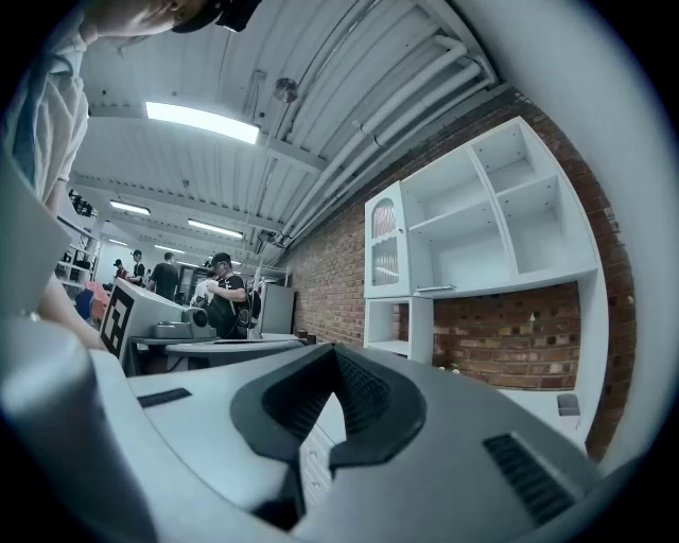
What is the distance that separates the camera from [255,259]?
15.213 ft

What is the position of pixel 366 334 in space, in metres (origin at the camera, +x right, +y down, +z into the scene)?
(0.163, 0.370, 0.836)

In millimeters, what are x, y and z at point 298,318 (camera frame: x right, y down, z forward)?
(-635, 850, 2554)

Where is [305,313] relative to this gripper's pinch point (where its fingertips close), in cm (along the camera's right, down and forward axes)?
(-48.2, 65.1, 227.3)

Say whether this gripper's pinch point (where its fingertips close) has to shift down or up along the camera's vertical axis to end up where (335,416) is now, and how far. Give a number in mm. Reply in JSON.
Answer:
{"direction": "down", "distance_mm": 544}

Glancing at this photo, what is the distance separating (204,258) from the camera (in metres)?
4.20

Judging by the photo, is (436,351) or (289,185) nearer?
(436,351)

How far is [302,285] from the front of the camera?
2.64m

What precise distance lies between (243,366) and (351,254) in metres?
1.60

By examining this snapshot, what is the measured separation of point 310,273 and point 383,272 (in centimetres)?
178.8

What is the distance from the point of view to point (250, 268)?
469.4 centimetres

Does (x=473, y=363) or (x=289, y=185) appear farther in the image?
(x=289, y=185)

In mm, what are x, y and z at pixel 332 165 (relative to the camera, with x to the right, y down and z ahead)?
(-42, -993, 1414)

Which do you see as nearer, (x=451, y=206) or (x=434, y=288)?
(x=434, y=288)

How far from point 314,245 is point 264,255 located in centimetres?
232.0

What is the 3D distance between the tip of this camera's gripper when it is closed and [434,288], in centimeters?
59.2

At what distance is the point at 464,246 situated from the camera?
0.69m

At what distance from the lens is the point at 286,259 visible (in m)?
3.96

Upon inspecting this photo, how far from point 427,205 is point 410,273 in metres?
0.52

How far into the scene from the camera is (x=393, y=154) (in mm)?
1244

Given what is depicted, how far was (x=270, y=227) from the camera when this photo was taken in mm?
3190

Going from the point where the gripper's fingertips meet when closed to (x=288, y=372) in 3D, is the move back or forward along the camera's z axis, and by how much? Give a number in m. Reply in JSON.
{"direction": "back", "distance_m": 0.039}

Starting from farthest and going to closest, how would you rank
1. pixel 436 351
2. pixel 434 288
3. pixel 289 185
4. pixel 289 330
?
pixel 289 330 → pixel 289 185 → pixel 436 351 → pixel 434 288

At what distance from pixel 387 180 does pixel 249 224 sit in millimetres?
2765

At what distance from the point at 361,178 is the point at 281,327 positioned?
2.45 m

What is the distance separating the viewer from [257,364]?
70mm

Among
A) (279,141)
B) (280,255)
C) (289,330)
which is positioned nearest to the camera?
(279,141)
